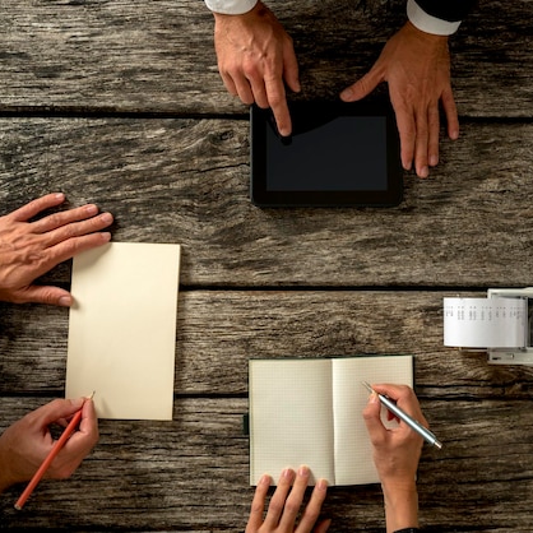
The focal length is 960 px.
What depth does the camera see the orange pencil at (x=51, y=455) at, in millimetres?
Depth: 1090mm.
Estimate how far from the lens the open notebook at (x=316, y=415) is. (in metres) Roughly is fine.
That's 1.15m.
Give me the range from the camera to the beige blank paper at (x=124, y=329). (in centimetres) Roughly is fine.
Roughly 115cm.
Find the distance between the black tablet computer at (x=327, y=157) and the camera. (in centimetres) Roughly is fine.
That's 117cm.
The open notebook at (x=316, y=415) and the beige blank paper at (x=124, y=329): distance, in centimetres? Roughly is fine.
Roughly 25cm.
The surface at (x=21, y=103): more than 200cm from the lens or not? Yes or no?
no
